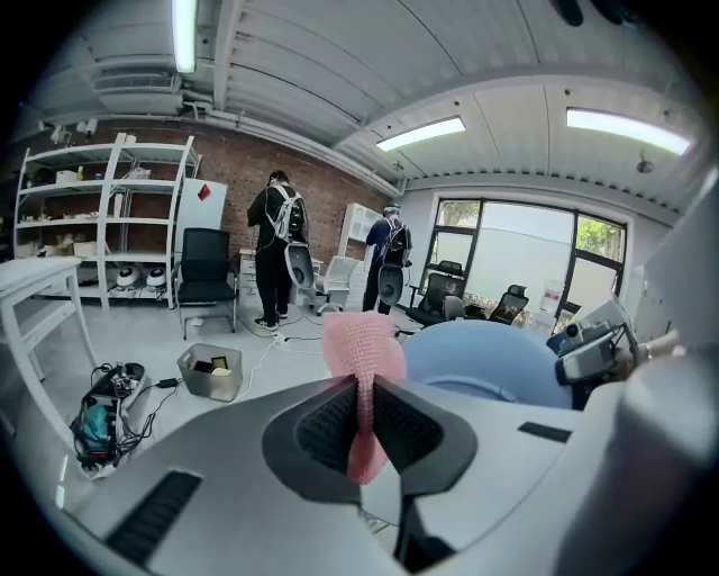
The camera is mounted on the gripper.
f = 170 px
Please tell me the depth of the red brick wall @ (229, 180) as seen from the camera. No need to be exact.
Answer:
Somewhere near 178 centimetres.
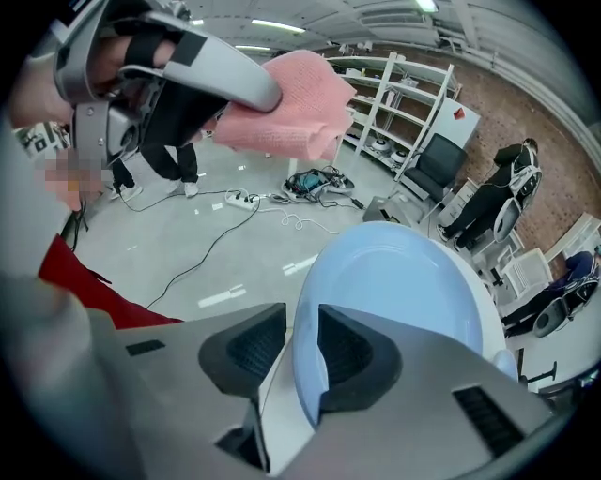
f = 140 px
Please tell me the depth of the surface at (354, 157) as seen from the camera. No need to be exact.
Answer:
Somewhere near 213 centimetres.
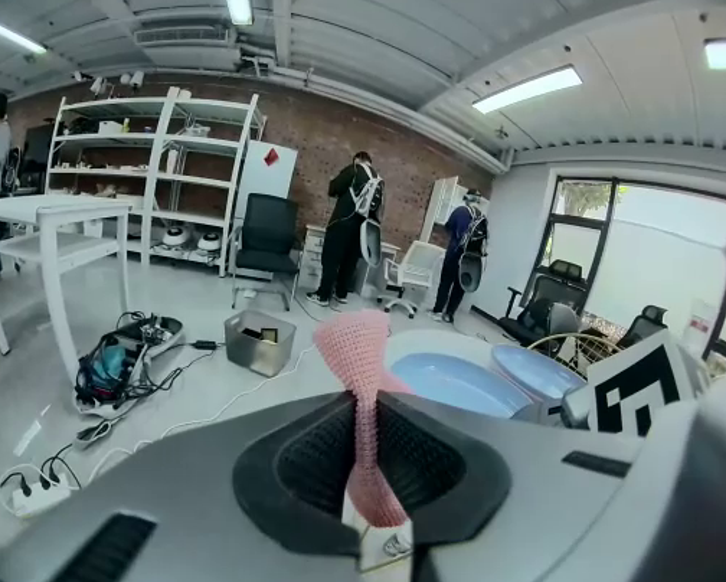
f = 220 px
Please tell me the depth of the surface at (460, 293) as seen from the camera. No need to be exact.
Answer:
Somewhere near 251 centimetres.
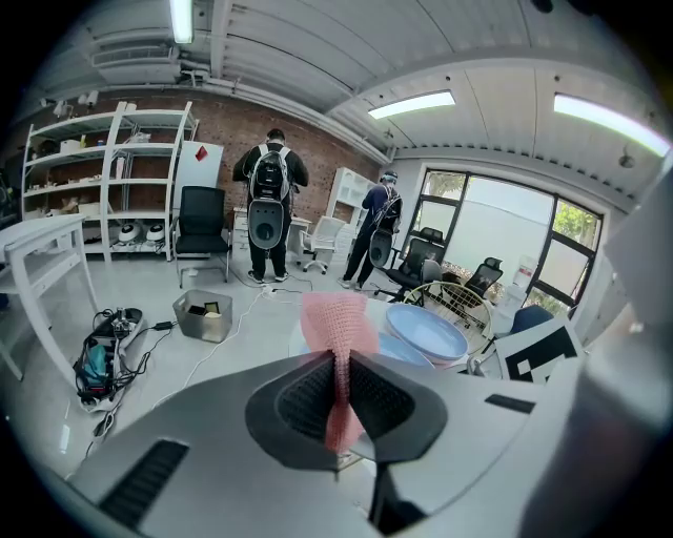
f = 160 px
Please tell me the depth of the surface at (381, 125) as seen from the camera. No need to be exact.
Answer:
Somewhere near 228 centimetres.
